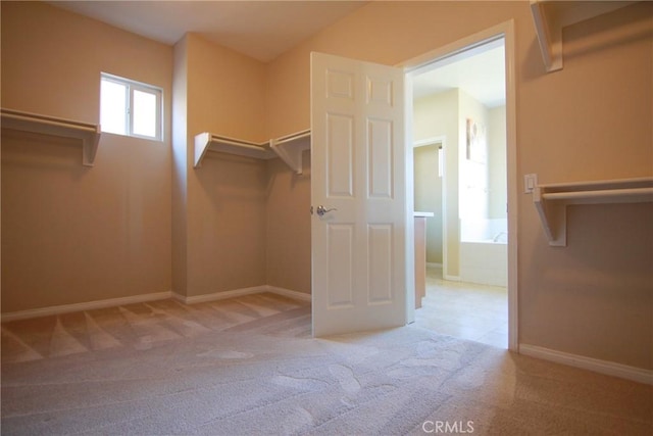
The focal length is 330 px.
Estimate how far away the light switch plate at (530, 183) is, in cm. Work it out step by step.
Edge pixels: (530, 173), (530, 193)
Physical span ~ 12.0 cm
Span in pixels = 193 - 173 = 20 px
Depth = focal length * physical span / span in pixels = 330 * 12.0 / 20 = 198.0 cm
